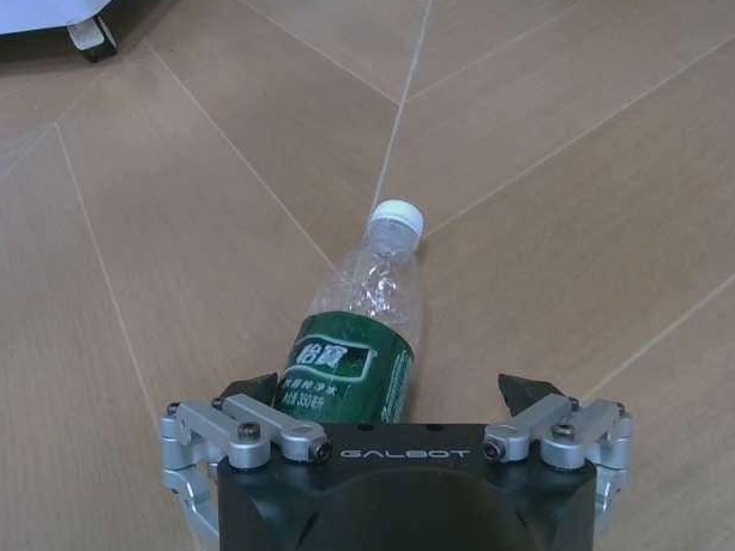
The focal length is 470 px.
The camera sees the surface at [375, 312] at a depth of 23.3 cm.
When the surface at [637, 379] and the surface at [146, 180] are compared by distance to the camera, the closer is the surface at [637, 379].
Looking through the camera, the surface at [84, 26] is about 56.6 cm away.
From where the picture was taken, the surface at [450, 121] is about 39.2 cm away.
The distance from the camera to the surface at [28, 117] is 55.6 cm.
Measured from the camera, the surface at [459, 111] is 39.8 cm away.
